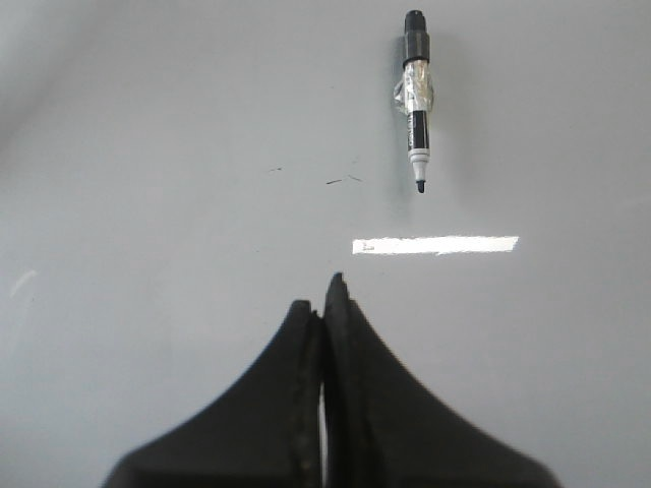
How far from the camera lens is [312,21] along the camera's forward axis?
0.391 metres

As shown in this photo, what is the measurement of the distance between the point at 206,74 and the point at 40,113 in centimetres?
12.8

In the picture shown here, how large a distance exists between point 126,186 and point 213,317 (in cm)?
11.6

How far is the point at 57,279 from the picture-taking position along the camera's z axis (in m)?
0.359

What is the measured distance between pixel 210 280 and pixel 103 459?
0.138 m

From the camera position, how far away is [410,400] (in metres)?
0.078

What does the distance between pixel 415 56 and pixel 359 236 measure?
5.23 inches

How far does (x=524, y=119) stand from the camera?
1.239 feet

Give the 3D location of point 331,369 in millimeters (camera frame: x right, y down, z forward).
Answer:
(1, 31, 103)

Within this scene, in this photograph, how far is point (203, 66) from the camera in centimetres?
38.5

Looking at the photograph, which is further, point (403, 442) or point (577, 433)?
point (577, 433)

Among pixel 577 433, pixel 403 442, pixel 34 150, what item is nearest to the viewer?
pixel 403 442

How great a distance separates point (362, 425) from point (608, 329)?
1.122ft

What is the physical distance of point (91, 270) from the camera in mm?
360

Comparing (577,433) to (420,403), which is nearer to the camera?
(420,403)

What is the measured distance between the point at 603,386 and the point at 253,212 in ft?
0.895

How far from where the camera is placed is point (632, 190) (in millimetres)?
368

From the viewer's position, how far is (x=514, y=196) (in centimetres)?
36.9

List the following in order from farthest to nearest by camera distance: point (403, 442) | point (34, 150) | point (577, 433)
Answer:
point (34, 150) → point (577, 433) → point (403, 442)

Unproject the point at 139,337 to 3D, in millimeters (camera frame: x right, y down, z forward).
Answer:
(-131, 81, 353)

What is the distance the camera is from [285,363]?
8.9 cm

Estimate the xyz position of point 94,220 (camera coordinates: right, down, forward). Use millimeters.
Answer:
(-169, -1, 366)

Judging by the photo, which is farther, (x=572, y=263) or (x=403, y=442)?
(x=572, y=263)
